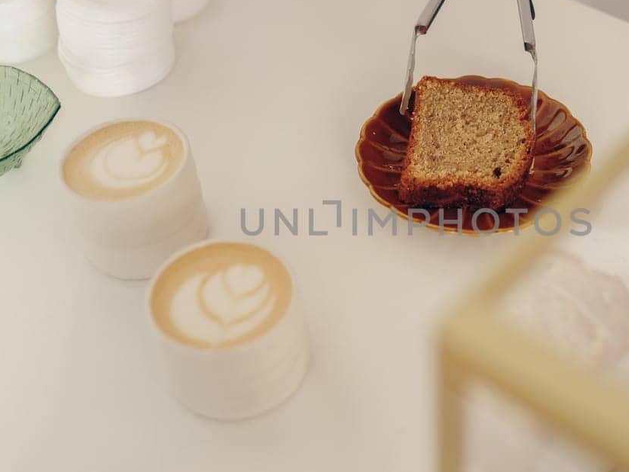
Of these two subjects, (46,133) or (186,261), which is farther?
(46,133)

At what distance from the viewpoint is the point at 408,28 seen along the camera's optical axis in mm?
955

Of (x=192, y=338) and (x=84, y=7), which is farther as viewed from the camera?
(x=84, y=7)

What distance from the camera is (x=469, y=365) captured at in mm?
295

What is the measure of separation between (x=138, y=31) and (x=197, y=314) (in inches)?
14.7

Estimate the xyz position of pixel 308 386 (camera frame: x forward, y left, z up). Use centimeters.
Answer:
(66, 0, -11)

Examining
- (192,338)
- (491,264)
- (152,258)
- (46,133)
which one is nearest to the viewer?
(491,264)

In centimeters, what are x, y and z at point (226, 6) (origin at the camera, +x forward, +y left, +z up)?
(102, 10, 26)

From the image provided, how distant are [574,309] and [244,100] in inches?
24.0

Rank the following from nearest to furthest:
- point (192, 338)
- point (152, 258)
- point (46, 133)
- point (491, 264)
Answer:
point (491, 264)
point (192, 338)
point (152, 258)
point (46, 133)

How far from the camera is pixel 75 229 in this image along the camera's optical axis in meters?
0.73

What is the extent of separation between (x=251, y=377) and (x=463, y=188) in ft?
0.77

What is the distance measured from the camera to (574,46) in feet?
2.94

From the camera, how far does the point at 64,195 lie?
0.70m

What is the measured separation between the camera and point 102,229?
699mm

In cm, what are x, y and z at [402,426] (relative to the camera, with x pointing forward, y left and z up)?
(63, -6, -13)

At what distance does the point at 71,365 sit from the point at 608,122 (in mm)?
513

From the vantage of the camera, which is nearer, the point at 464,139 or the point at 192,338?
the point at 192,338

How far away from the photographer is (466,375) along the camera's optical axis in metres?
0.30

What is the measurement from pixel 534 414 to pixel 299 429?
1.18 feet

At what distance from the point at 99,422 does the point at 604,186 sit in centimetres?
45

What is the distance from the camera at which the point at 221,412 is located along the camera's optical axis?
25.0 inches

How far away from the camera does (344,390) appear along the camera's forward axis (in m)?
0.65
